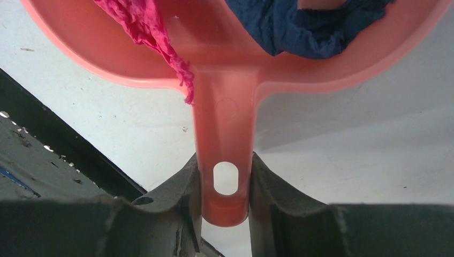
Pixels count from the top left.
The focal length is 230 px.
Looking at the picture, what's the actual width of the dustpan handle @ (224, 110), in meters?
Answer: Roughly 0.026 meters
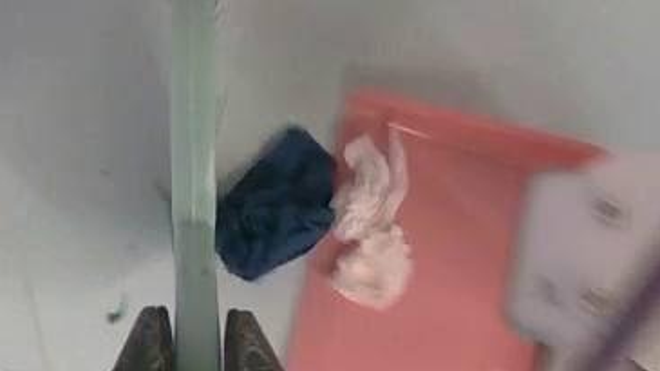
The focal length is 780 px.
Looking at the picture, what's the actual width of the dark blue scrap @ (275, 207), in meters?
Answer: Roughly 0.037 meters
